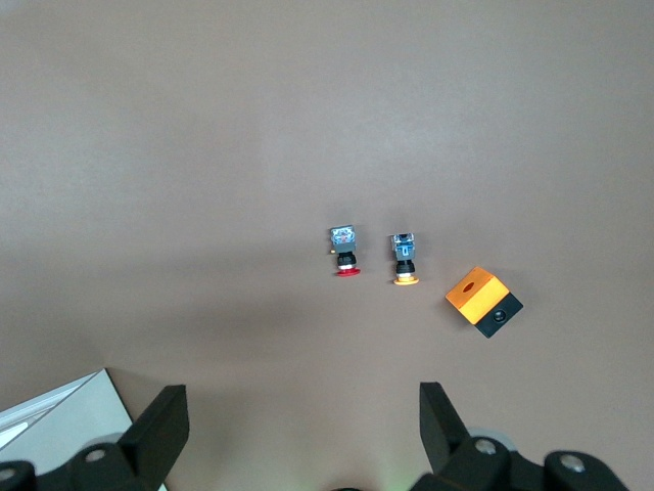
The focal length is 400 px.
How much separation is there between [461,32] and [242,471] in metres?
0.805

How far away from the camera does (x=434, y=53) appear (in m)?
0.582

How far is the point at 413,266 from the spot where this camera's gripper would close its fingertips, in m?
0.466

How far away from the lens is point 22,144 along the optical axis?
24.06 inches

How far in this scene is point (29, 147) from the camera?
612 millimetres

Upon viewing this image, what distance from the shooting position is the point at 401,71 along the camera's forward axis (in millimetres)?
587

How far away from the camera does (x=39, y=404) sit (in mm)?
653

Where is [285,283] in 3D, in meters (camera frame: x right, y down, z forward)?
(-0.071, 0.060, 0.642)

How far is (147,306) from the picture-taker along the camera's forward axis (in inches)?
25.62

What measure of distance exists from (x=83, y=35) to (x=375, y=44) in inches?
17.17

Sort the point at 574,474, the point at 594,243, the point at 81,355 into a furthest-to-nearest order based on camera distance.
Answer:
the point at 81,355, the point at 594,243, the point at 574,474

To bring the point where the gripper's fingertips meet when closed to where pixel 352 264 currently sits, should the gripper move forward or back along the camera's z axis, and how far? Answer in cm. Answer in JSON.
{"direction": "forward", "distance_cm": 44.6}

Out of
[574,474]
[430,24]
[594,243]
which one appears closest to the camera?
[574,474]

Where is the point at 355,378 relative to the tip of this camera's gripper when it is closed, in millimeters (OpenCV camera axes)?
(54, 163, 505)

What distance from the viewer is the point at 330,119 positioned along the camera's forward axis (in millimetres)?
600

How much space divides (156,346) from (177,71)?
1.449ft

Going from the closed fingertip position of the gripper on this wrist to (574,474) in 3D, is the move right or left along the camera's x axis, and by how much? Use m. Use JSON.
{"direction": "right", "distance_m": 0.068}

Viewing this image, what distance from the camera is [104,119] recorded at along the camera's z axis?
1.982 ft

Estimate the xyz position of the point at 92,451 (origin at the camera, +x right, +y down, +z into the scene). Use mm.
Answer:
(-63, 54, 104)

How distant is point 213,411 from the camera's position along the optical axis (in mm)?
680

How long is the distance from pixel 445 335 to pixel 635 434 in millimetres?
382

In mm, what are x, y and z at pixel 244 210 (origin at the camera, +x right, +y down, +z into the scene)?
(-134, -58, 624)

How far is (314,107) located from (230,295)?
0.324 meters

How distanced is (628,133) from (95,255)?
0.858 metres

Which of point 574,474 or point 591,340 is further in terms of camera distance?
point 591,340

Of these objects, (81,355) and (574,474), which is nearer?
(574,474)

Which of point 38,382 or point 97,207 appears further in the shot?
point 38,382
